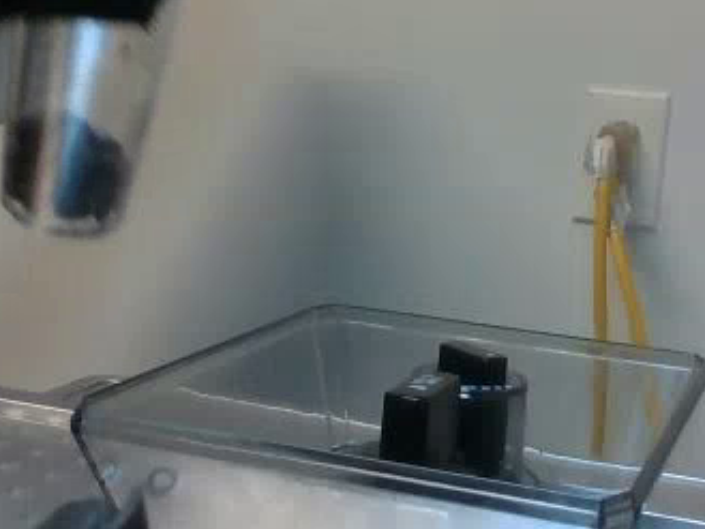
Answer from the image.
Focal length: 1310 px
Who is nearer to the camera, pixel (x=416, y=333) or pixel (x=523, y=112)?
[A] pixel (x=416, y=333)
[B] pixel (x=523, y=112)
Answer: A
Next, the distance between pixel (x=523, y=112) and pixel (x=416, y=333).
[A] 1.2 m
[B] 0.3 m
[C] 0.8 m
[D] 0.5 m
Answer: C
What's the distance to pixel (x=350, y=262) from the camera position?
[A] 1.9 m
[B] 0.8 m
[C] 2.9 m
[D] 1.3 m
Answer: D
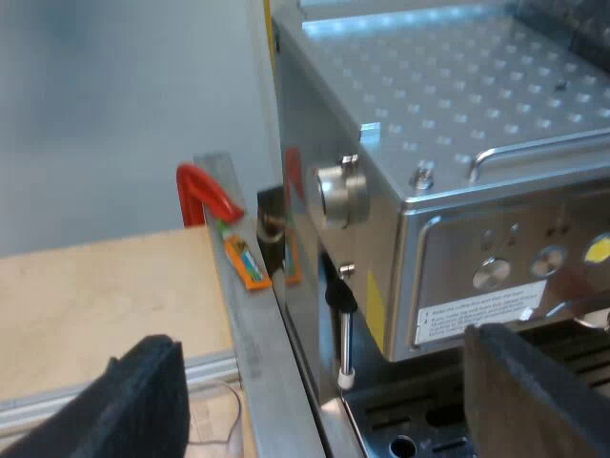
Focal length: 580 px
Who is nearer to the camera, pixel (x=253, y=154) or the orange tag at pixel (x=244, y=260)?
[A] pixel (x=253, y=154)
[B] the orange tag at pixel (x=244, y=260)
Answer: B
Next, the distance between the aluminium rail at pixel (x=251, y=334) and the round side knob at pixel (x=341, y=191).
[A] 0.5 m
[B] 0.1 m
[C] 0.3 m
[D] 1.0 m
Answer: C
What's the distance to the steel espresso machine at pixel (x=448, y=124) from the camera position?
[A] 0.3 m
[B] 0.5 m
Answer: A
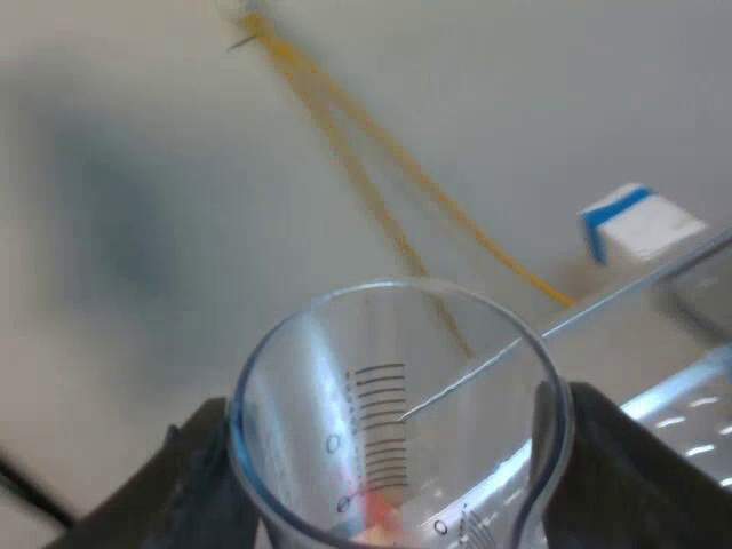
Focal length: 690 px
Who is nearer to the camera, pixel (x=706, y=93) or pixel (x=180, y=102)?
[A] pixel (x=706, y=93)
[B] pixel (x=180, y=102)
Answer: B
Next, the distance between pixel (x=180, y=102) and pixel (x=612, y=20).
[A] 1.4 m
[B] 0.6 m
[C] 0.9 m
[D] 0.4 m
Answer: B
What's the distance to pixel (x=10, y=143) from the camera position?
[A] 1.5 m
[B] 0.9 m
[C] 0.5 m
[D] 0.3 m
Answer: B
